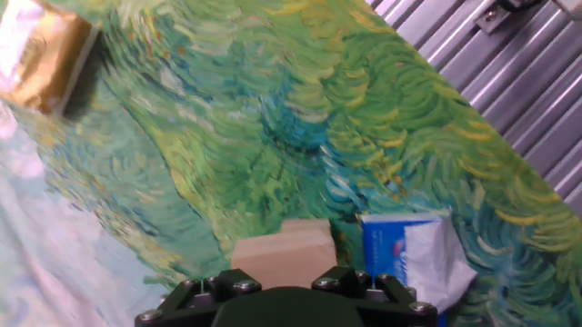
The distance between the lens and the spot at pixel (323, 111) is 0.545 meters.
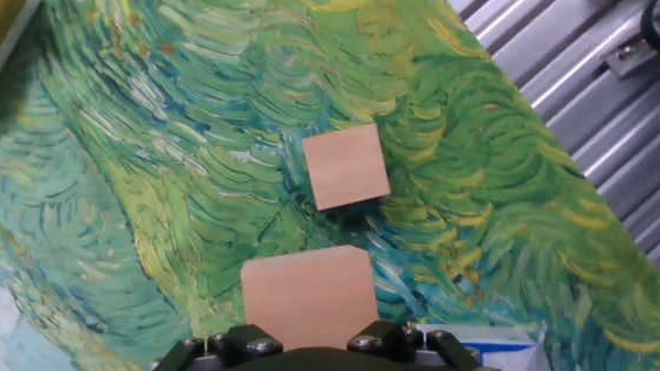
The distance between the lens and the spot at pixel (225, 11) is 0.464 meters.
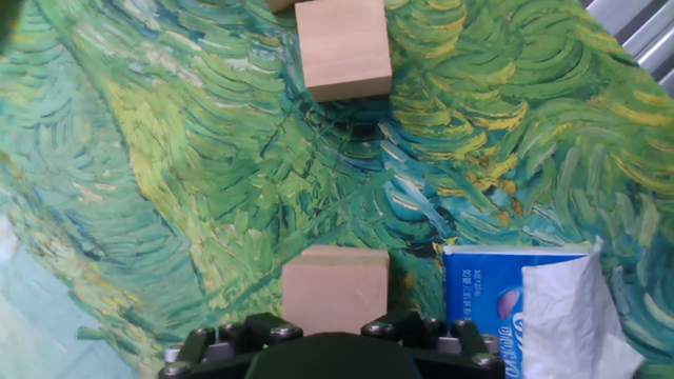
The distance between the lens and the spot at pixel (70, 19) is 0.398 meters.
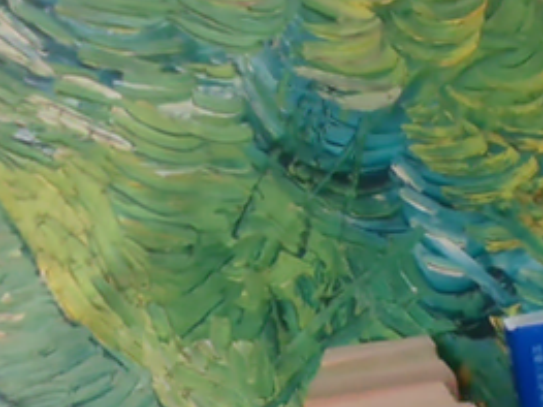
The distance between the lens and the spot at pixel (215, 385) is 0.539 meters.
